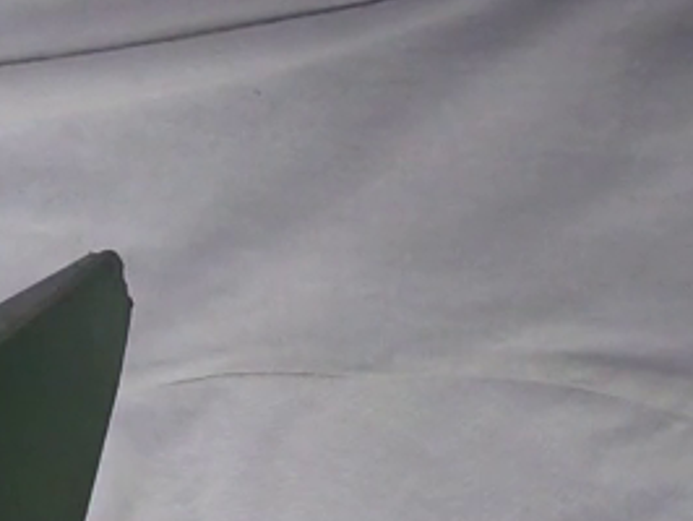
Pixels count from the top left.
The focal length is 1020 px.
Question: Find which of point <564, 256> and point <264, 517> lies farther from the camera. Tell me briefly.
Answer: Point <264, 517> is more distant.

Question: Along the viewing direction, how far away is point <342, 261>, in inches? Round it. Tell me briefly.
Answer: Its depth is about 9 inches.

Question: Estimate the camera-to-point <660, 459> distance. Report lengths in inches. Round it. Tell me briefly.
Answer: Point <660, 459> sits about 9 inches away.

